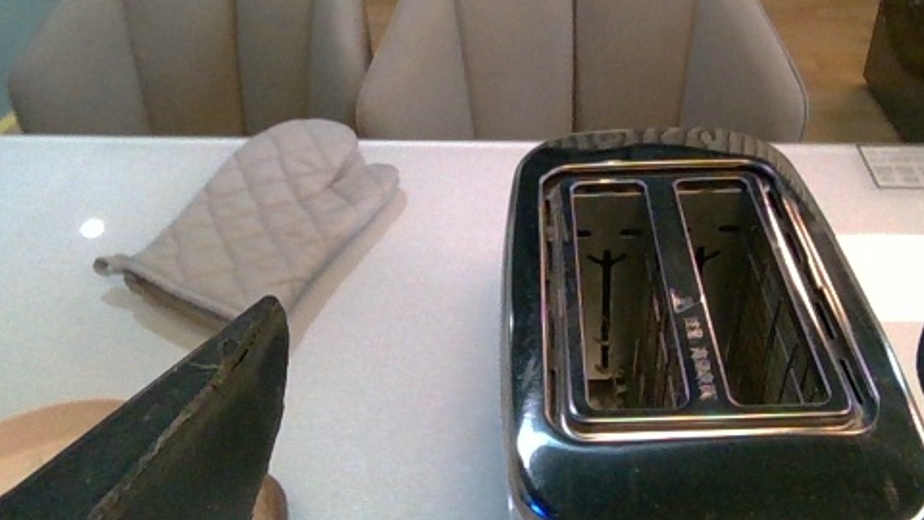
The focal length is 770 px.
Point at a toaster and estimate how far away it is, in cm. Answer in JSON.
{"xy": [713, 459], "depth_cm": 25.8}
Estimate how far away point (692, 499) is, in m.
0.25
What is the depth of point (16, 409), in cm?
50.8
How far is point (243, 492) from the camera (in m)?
0.09
